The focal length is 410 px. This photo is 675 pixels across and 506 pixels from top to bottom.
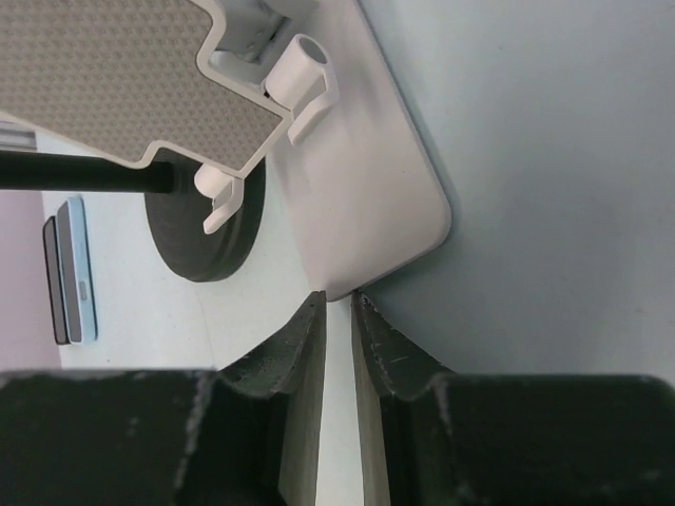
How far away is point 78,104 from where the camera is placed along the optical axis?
0.405ft

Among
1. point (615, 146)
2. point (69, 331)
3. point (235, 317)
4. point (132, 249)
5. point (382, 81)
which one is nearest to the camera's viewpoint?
point (615, 146)

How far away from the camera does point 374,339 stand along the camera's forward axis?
99 mm

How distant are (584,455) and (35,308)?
2.345 ft

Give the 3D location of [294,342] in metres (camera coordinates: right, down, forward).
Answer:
(-0.011, 0.020, 0.097)

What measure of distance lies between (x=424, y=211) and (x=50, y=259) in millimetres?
526

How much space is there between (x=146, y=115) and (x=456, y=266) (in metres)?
0.107

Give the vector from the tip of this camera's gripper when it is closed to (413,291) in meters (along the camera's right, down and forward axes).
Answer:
(0.025, -0.005, -0.015)

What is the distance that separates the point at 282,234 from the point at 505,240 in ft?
0.331

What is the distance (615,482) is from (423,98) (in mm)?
119

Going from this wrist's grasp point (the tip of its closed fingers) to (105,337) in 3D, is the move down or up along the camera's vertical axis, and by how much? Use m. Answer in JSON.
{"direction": "down", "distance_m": 0.061}

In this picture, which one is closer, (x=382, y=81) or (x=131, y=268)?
(x=382, y=81)

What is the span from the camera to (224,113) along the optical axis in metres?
0.116

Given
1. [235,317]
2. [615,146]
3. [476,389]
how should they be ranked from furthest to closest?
1. [235,317]
2. [615,146]
3. [476,389]

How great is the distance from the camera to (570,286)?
10.1 centimetres

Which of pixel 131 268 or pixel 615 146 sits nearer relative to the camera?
pixel 615 146

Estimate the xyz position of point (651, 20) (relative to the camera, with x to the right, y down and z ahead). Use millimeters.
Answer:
(66, -50, 87)

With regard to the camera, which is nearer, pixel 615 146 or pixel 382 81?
pixel 615 146

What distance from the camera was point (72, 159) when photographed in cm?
18.2

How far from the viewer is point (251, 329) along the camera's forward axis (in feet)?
0.675

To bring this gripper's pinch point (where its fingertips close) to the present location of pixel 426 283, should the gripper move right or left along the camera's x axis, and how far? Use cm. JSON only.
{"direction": "right", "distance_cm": 2.8}

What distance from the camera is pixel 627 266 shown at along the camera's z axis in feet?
0.303

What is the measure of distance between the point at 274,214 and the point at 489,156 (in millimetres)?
102

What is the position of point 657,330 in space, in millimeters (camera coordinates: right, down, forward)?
(69, 16, 89)

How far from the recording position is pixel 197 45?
116mm

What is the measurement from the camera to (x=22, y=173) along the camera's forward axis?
0.168m

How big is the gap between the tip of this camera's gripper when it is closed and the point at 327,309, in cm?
1.7
